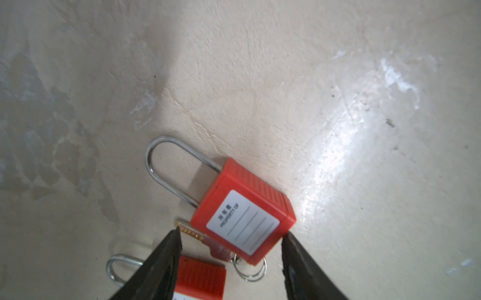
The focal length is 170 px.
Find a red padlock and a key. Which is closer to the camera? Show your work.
Red padlock: at (244, 215), depth ≈ 8.8 cm
Key: at (221, 253), depth ≈ 12.1 cm
Compare the depths: 8.8 < 12.1
Closer to the camera: red padlock
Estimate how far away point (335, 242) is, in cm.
10.9
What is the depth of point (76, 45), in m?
0.10
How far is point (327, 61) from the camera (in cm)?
8.4
